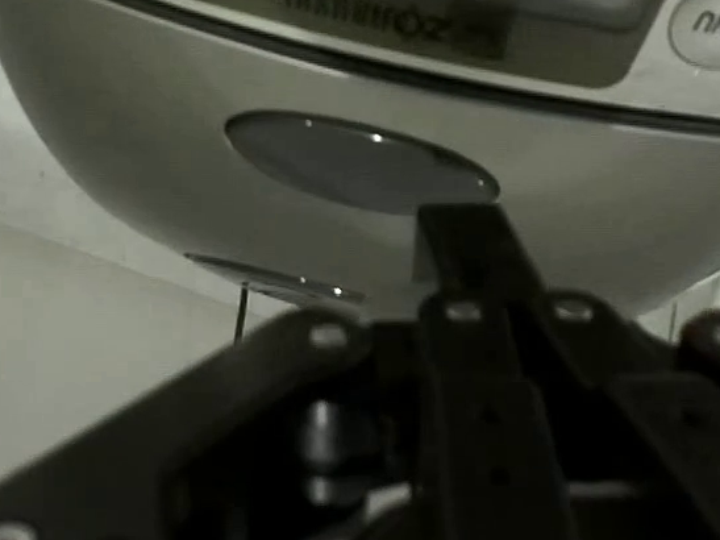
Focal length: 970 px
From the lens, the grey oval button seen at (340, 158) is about 20.6 cm away.
